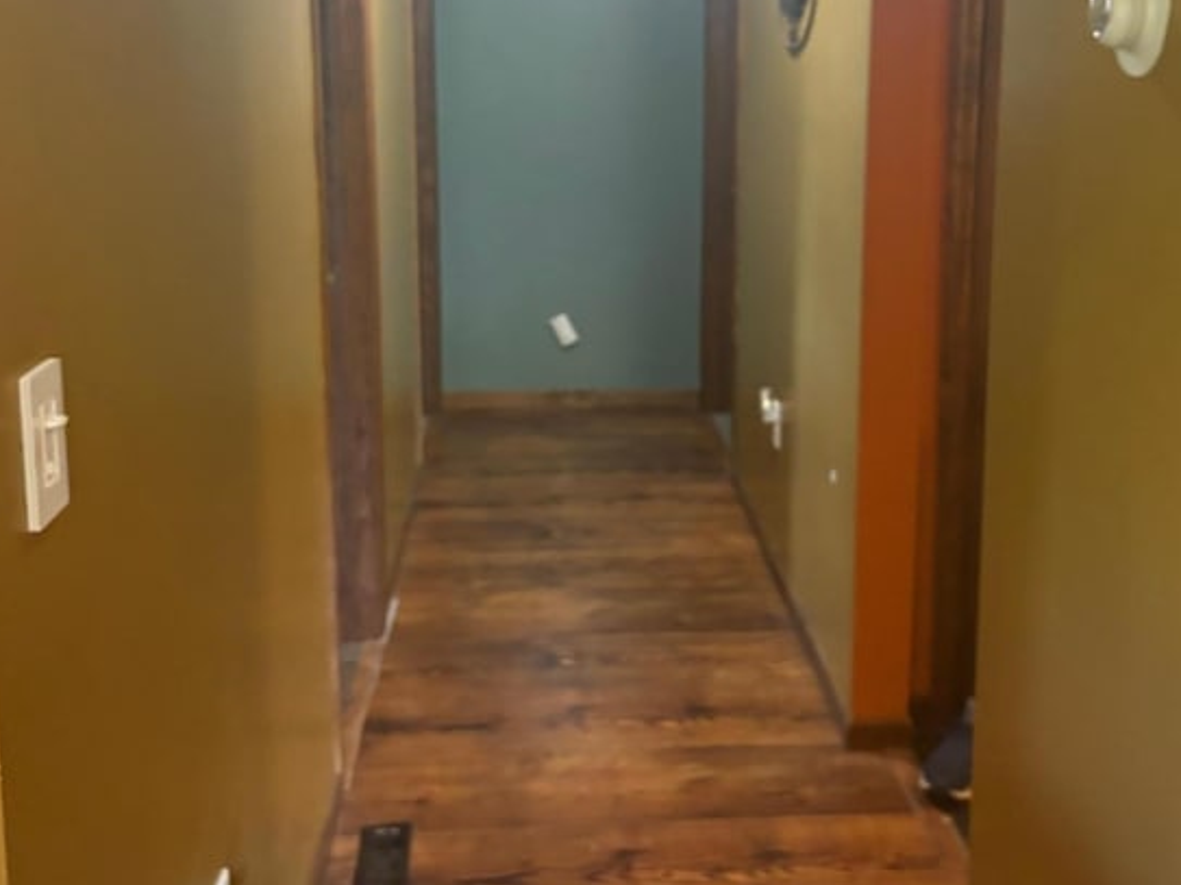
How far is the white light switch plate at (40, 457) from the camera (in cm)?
107.2
